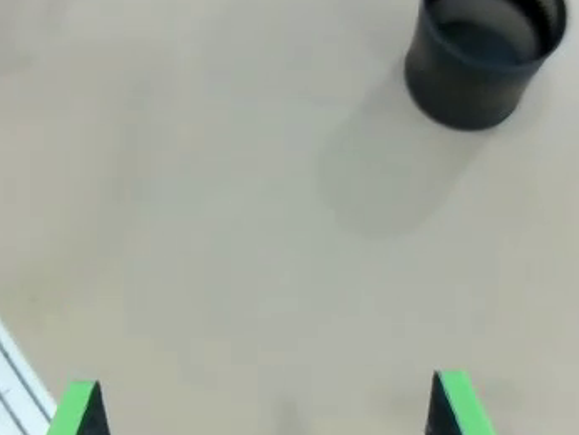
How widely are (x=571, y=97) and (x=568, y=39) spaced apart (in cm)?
4.6

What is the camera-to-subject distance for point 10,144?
0.42 m

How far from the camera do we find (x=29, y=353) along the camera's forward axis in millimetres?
389

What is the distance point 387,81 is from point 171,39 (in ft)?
0.52

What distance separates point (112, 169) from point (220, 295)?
0.379 feet

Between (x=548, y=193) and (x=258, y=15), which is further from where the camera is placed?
(x=258, y=15)

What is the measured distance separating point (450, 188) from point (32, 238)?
0.947ft

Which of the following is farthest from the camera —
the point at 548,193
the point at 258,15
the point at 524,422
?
the point at 258,15

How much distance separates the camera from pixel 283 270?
0.39m

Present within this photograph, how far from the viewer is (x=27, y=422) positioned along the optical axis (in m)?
0.52

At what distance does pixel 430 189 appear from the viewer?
0.39 m

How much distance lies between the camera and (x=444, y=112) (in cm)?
37.4

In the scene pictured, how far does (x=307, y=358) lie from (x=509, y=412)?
5.31 inches

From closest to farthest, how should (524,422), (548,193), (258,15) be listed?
1. (524,422)
2. (548,193)
3. (258,15)

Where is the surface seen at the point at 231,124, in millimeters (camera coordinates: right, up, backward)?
(-39, 63, -406)

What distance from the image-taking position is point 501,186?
383 mm

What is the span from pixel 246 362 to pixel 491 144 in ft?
0.70

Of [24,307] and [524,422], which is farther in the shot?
[24,307]

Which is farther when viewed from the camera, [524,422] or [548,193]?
[548,193]

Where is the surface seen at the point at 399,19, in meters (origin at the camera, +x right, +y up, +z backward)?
(0.078, 0.139, -0.410)

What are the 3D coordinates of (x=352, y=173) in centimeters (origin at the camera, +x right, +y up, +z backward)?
(4.1, 2.9, -39.3)

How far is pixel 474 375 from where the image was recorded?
0.36 meters

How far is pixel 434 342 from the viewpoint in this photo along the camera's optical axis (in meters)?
0.37
